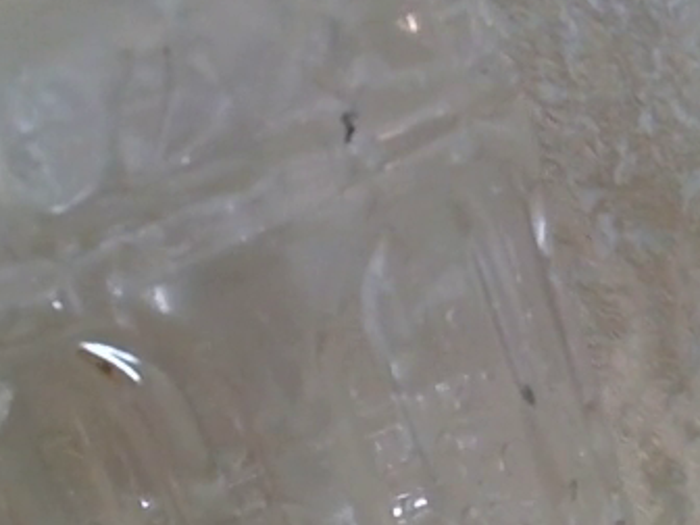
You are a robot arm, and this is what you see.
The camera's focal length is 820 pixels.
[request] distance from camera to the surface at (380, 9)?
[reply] Roughly 11 cm
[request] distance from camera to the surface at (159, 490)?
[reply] Roughly 7 cm
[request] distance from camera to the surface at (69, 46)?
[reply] Roughly 9 cm
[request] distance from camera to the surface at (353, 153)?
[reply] Roughly 10 cm
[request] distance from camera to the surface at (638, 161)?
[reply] Roughly 13 cm
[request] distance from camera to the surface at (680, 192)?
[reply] Roughly 14 cm
